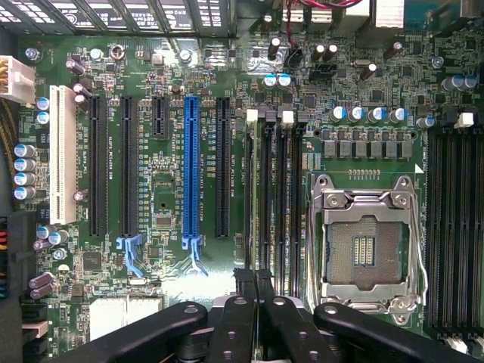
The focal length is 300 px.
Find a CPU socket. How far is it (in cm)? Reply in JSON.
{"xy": [364, 249], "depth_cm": 20.0}
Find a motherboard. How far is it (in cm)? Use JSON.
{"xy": [190, 160], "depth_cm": 19.3}
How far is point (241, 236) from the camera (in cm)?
20.0
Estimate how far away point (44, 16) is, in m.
0.175
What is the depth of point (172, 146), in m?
0.198
